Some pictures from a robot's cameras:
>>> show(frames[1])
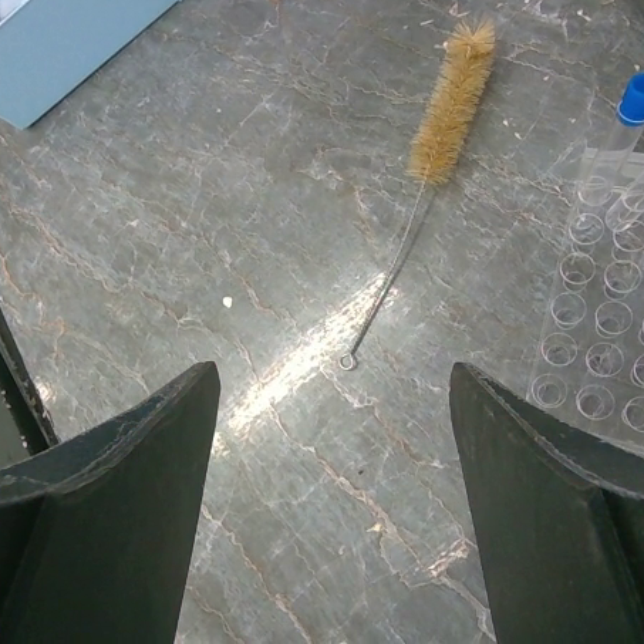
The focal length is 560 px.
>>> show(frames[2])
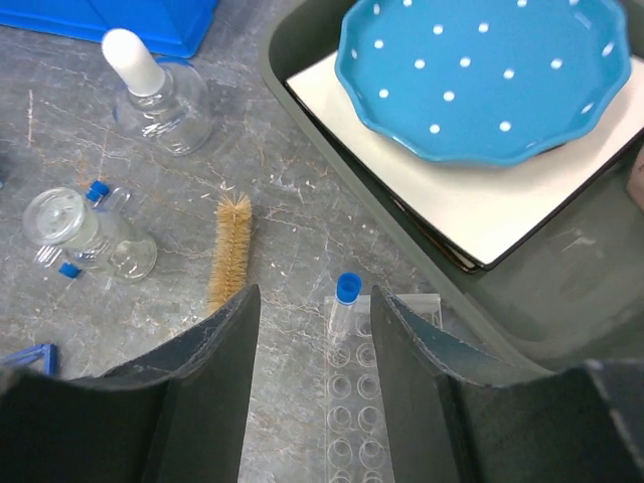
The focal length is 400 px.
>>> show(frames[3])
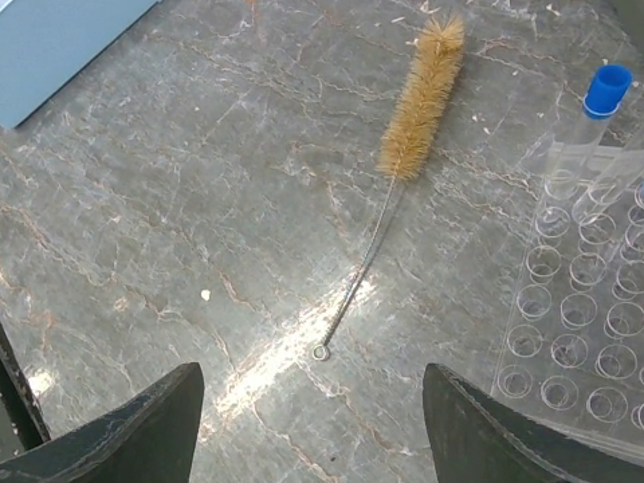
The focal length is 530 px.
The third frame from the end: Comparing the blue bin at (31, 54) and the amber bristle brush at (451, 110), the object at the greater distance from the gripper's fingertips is the blue bin.
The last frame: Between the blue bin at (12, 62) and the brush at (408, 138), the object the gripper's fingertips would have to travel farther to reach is the blue bin.
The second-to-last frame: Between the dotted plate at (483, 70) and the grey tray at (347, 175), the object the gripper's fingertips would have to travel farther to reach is the dotted plate.
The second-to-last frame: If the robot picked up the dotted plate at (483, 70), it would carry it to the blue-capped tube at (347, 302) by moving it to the left in the frame.
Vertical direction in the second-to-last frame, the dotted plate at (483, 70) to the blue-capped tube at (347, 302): down.
